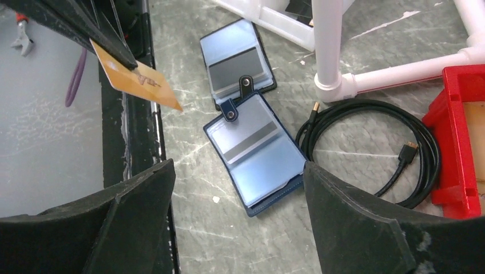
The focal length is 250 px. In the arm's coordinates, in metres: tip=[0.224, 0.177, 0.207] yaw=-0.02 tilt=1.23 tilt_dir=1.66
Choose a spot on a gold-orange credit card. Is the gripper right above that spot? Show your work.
Gold-orange credit card: pixel (137, 83)
Going straight down, the gripper lands at: (286, 196)
Offset right in the picture ≈ -0.094 m
Offset up in the picture ≈ 0.079 m
Picture right, in the arm's axes = (cos(yaw), sin(yaw)) = (cos(-0.02), sin(-0.02)) = (1.000, -0.020)
Picture up, in the arm's axes = (-sin(yaw), cos(yaw)) = (0.020, 1.000)
Move = offset right × picture right + offset up × picture up = -0.094 × (1.000, -0.020) + 0.079 × (0.020, 1.000) = (-0.092, 0.081) m
Target = tip + move = (0.224, 0.177) + (-0.092, 0.081) = (0.132, 0.258) m
Distance to move = √((-0.092)² + 0.081²) = 0.123 m
Lined up (within 0.02 m)? 0.123 ≥ 0.02, so no
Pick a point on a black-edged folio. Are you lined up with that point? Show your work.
Black-edged folio: pixel (237, 60)
Going straight down, the gripper lands at: (286, 196)
Offset right in the picture ≈ -0.068 m
Offset up in the picture ≈ 0.220 m
Picture right, in the arm's axes = (cos(yaw), sin(yaw)) = (cos(-0.02), sin(-0.02)) = (1.000, -0.020)
Picture up, in the arm's axes = (-sin(yaw), cos(yaw)) = (0.020, 1.000)
Move = offset right × picture right + offset up × picture up = -0.068 × (1.000, -0.020) + 0.220 × (0.020, 1.000) = (-0.064, 0.221) m
Target = tip + move = (0.224, 0.177) + (-0.064, 0.221) = (0.160, 0.398) m
Distance to move = √((-0.064)² + 0.221²) = 0.230 m
Lined up (within 0.02 m)? 0.230 ≥ 0.02, so no
